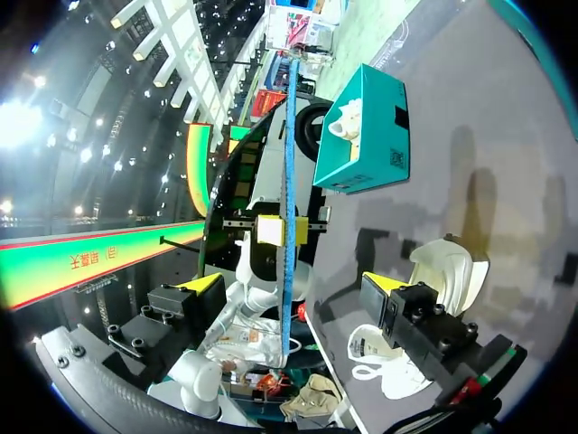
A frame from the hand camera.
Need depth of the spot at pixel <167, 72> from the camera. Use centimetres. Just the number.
383.0

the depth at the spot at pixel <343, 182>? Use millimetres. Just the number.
561

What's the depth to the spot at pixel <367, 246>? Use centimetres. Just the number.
51.4

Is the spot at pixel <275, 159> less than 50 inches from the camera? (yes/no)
No.

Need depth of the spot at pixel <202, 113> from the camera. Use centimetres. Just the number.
609.8

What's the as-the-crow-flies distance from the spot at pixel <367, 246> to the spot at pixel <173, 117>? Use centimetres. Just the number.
701.4

